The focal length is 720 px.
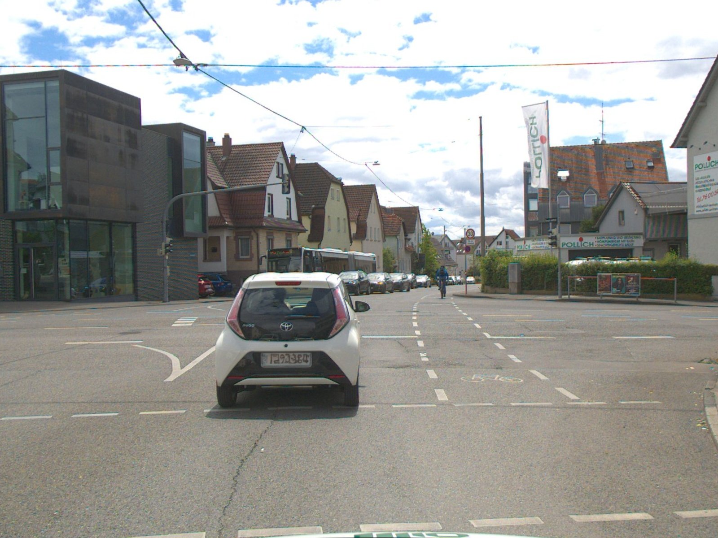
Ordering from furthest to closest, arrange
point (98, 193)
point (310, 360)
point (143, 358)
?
point (98, 193)
point (143, 358)
point (310, 360)

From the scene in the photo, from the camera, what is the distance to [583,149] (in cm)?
7406

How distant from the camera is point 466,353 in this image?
13.7 meters

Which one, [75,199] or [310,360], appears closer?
[310,360]

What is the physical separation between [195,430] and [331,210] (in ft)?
201

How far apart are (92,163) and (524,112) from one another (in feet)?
82.7

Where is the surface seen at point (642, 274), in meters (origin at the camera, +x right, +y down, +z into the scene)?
(13.01, 0.25, 33.00)

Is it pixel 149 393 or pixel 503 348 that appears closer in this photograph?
pixel 149 393

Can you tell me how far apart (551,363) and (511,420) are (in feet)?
16.6

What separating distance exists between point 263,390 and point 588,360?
282 inches

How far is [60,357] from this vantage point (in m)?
12.9

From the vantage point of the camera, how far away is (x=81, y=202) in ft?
107

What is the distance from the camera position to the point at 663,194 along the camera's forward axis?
42.6m

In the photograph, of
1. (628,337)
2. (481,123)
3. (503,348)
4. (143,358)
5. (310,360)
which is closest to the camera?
(310,360)

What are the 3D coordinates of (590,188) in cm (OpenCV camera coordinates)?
(2218, -735, 6883)

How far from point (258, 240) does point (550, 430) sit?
152 feet

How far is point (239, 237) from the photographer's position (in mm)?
52569

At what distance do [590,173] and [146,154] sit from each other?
47312 millimetres

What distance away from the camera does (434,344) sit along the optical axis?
48.8 feet

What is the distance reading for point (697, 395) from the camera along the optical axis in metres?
9.12

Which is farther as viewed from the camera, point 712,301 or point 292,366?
point 712,301

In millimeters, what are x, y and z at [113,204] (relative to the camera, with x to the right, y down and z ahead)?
(-11827, -2968, 35216)

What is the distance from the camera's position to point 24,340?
15886mm
